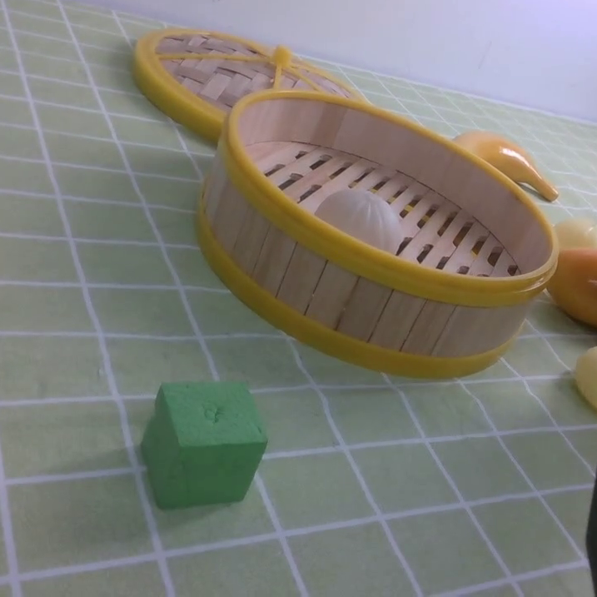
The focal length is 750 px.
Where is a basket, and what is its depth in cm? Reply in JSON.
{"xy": [412, 312], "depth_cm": 38.3}
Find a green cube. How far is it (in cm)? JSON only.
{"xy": [205, 435], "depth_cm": 27.3}
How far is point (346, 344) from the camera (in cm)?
39.2
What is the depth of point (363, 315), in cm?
38.4
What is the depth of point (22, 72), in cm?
51.9
